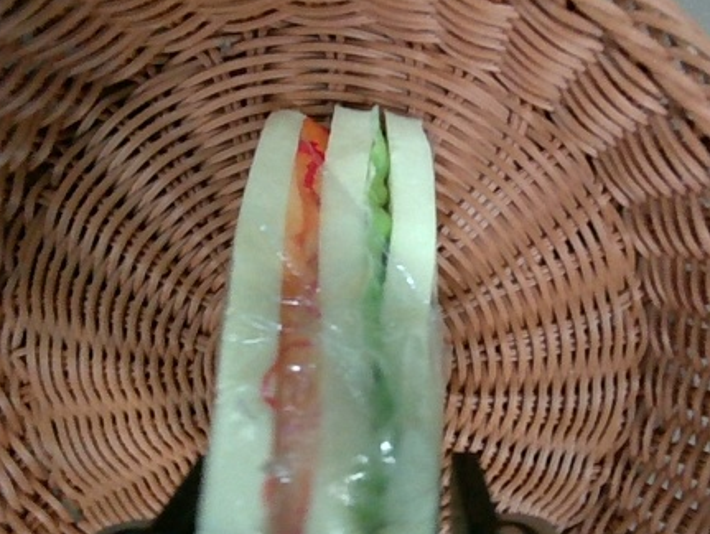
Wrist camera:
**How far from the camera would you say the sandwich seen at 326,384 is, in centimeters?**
Around 14.7 cm.

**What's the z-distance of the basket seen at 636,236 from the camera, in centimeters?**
Around 19.1 cm.

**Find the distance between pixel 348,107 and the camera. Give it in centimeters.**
Around 19.7 cm.

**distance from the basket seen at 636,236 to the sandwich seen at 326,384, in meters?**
Around 0.110 m.

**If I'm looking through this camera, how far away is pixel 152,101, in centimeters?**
Around 20.2 cm.

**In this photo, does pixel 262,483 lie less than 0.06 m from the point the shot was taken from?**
No.

